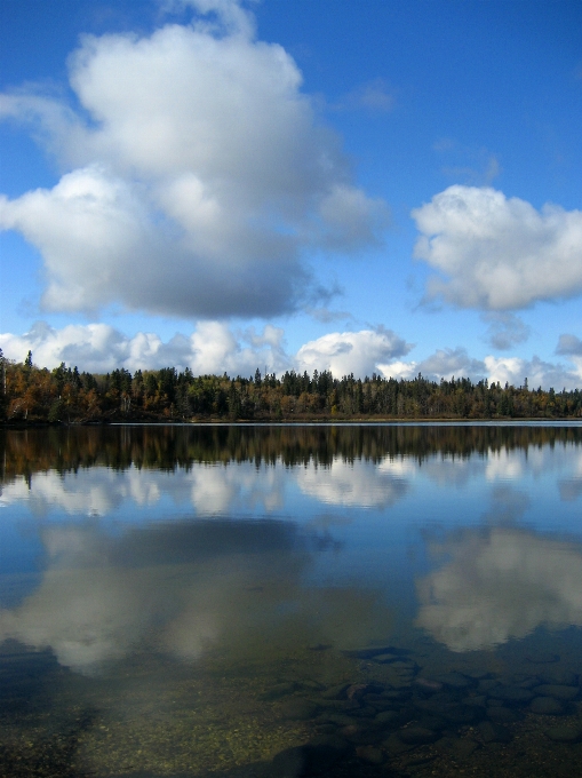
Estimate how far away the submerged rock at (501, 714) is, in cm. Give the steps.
Edge pixels: (486, 710), (517, 717)
True span ≈ 36.9 cm
Span in pixels = sqrt((517 - 486)^2 + (717 - 710)^2) = 32 px
Focal length ≈ 630 px
Distance from the camera = focal length * true span / span in pixels = 630 * 36.9 / 32 = 726.5 cm
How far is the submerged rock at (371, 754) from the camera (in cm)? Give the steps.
Edge pixels: (356, 748), (384, 759)
True span ≈ 31.8 cm
Span in pixels = sqrt((384 - 356)^2 + (759 - 748)^2) = 30 px
Distance from the camera = focal length * true span / span in pixels = 630 * 31.8 / 30 = 667.8 cm
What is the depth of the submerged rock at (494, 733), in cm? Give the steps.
Edge pixels: (479, 731), (509, 731)
True span ≈ 34.0 cm
Span in pixels = 509 - 479 = 30 px
Distance from the camera = focal length * true span / span in pixels = 630 * 34.0 / 30 = 714.0 cm
